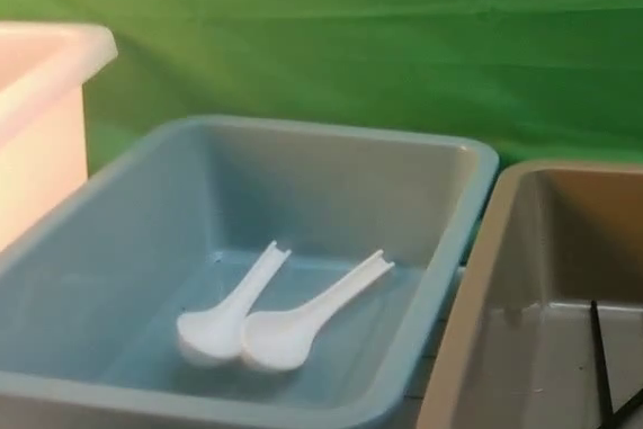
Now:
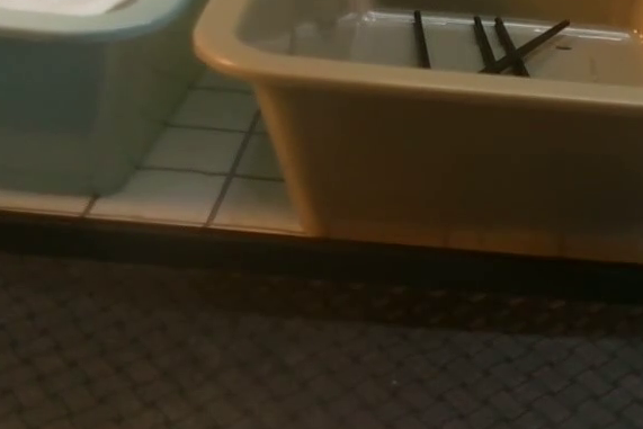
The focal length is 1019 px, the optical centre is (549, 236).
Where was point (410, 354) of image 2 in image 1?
out of view
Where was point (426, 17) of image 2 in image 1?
[601, 307]
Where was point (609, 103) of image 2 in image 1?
out of view
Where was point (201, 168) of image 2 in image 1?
out of view
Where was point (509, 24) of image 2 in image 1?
out of view
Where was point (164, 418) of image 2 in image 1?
out of view
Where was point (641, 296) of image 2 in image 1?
out of view
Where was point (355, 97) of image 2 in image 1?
out of view
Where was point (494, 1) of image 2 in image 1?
out of view
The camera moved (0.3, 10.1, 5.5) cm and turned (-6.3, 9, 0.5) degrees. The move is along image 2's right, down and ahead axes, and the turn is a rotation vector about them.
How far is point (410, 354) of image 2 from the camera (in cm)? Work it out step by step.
Same point in image 1: out of view, so can't triangulate
Depth ~ 35.1 cm
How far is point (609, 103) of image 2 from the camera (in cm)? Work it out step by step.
Same point in image 1: out of view, so can't triangulate
Depth ~ 33.4 cm
